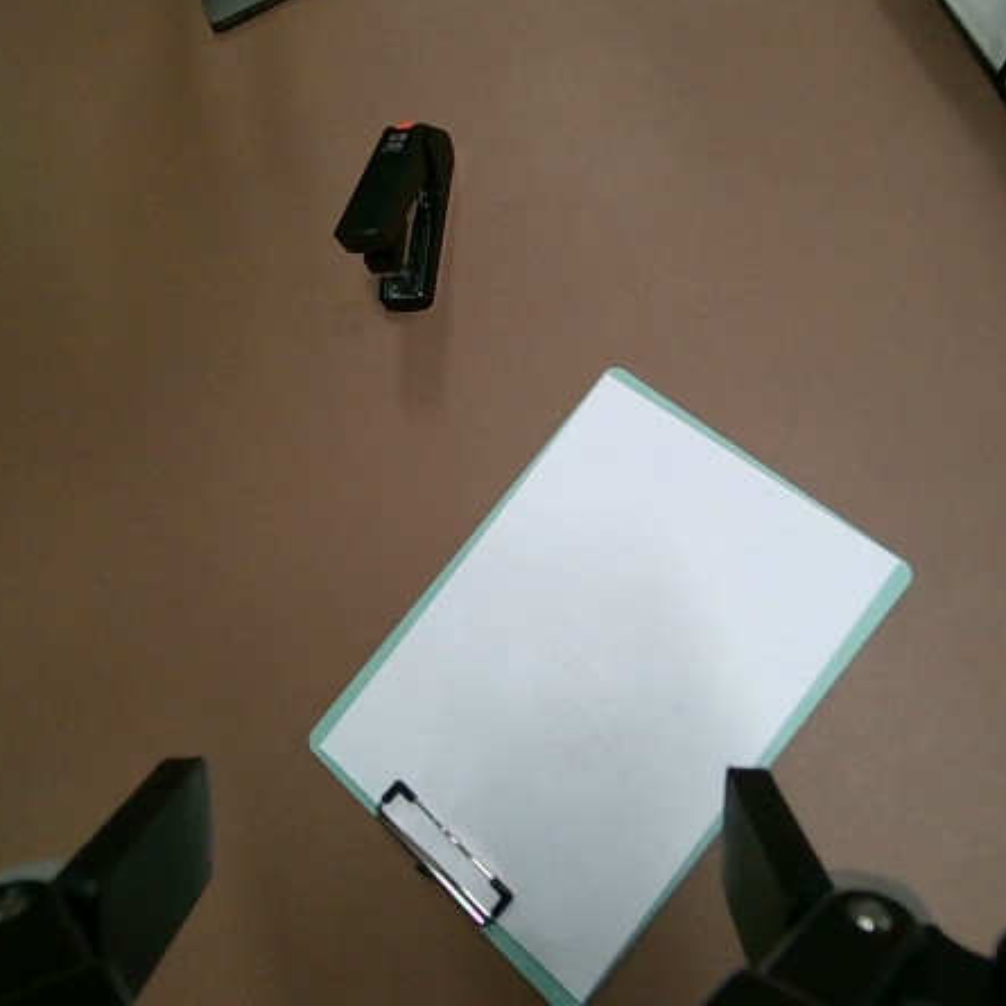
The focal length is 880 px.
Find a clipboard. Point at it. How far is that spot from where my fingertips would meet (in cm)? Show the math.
Where the fingertips would meet: pixel (474, 785), depth: about 16.4 cm
Clipboard: pixel (654, 609), depth: about 51.6 cm
Forward = object depth - fingertip depth = 51.6 - 16.4 = 35.2 cm
Right of the fingertips: about 8.3 cm
Down from the fingertips: about 2.4 cm
Total distance = sqrt(forward^2 + right^2 + down^2) = sqrt(35.2^2 + 8.3^2 + 2.4^2) = 36.2 cm
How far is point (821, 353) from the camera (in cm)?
53.8
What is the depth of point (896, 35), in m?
0.591
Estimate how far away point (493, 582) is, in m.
0.546
